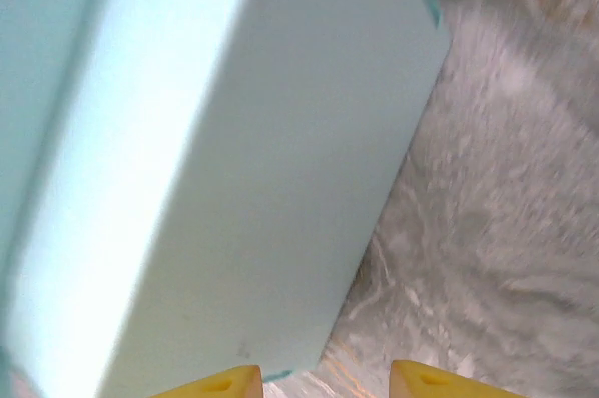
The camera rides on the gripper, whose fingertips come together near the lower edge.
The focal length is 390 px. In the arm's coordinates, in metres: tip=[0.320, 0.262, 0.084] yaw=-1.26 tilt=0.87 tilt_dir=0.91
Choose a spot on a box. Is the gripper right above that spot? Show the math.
Box: pixel (250, 174)
Where the gripper would land: (424, 361)
Offset right in the picture ≈ -0.009 m
Offset up in the picture ≈ 0.049 m
Picture right, in the arm's axes = (cos(yaw), sin(yaw)) = (cos(-1.26), sin(-1.26)) = (0.306, -0.952)
Picture up, in the arm's axes = (-sin(yaw), cos(yaw)) = (0.952, 0.306)
Move = offset right · picture right + offset up · picture up = -0.009 · (0.306, -0.952) + 0.049 · (0.952, 0.306) = (0.044, 0.024) m
Target = tip + move = (0.320, 0.262) + (0.044, 0.024) = (0.364, 0.286) m
Distance to move = √(0.044² + 0.024²) = 0.050 m
Lined up (within 0.02 m)? 0.050 ≥ 0.02, so no
